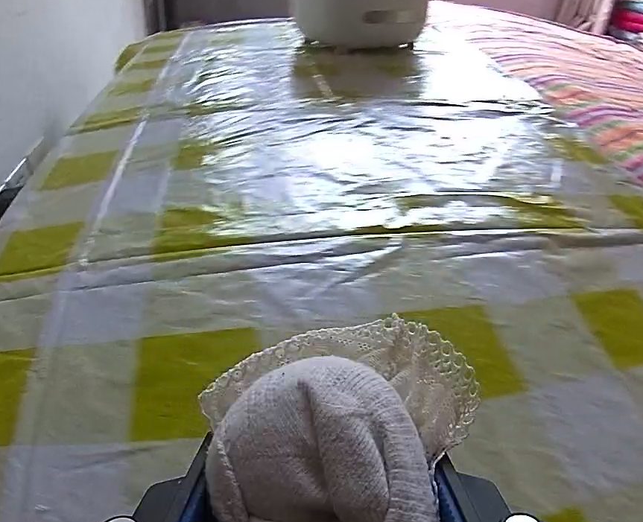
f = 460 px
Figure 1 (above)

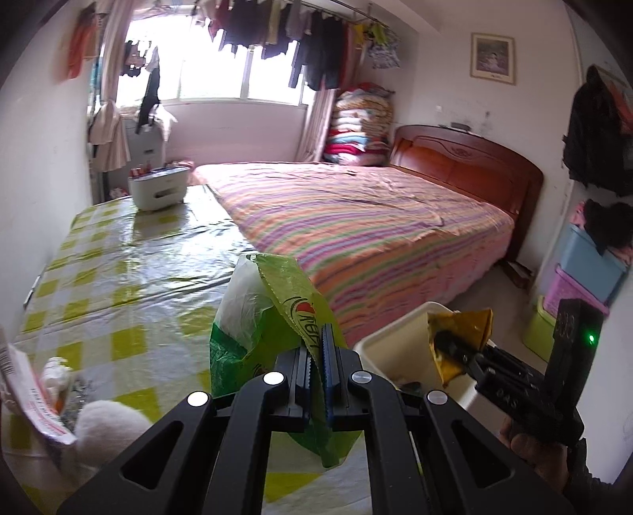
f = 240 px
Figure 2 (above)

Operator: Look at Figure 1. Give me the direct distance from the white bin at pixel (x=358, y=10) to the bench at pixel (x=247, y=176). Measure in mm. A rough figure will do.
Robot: ~401 millimetres
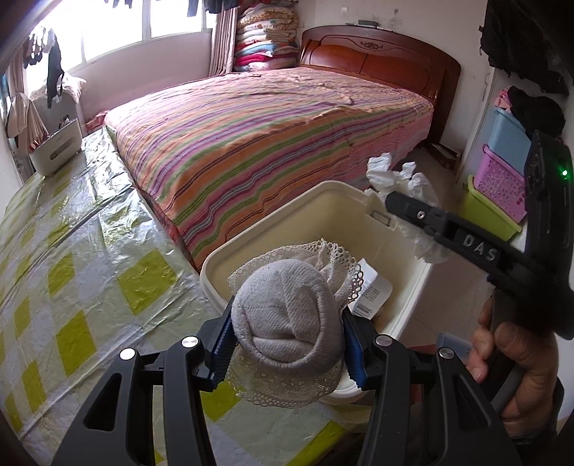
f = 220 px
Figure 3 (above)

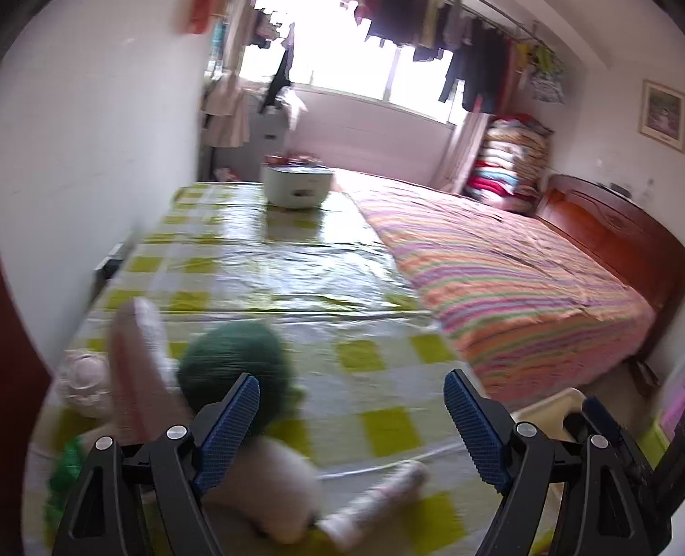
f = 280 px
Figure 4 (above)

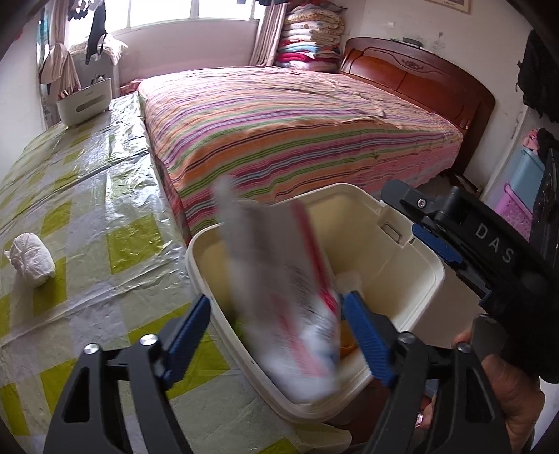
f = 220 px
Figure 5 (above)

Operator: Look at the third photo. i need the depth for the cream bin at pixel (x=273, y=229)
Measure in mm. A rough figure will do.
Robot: ~231 millimetres
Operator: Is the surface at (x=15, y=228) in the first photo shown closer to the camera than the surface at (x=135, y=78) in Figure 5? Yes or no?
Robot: yes
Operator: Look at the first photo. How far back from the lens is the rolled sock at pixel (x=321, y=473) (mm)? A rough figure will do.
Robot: ~82 millimetres
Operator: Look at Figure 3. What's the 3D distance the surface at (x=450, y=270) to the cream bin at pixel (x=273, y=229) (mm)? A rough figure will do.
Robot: ~918 millimetres
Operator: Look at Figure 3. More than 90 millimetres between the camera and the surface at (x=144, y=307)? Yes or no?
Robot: yes
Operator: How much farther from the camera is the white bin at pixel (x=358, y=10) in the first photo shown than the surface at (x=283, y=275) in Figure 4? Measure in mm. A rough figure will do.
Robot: 92 millimetres
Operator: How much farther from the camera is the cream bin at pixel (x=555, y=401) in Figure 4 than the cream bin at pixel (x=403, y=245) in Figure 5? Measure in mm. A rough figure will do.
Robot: 85 millimetres
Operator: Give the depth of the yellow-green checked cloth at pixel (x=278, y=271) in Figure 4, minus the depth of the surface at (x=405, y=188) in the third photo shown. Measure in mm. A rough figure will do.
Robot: 333 millimetres
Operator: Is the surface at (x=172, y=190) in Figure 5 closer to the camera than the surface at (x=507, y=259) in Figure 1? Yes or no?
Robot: no
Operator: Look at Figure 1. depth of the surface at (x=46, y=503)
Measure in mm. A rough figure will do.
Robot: ~133 millimetres
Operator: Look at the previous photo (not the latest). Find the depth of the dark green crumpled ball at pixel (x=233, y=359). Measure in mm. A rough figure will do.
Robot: ~171 millimetres
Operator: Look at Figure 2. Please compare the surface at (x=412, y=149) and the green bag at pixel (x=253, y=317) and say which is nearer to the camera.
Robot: the green bag at pixel (x=253, y=317)
